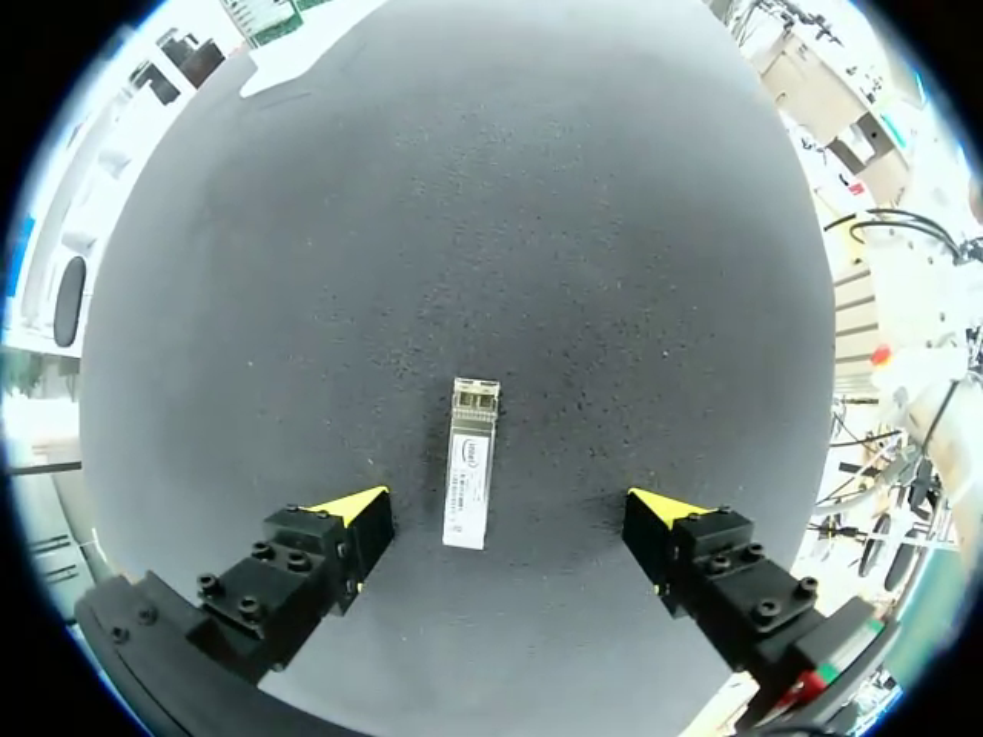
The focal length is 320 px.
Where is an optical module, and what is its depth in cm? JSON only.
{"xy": [472, 484], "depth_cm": 9.5}
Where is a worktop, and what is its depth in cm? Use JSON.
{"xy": [461, 185], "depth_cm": 10.9}
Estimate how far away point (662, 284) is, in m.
0.106
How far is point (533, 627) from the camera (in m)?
0.094
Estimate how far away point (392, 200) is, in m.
0.108
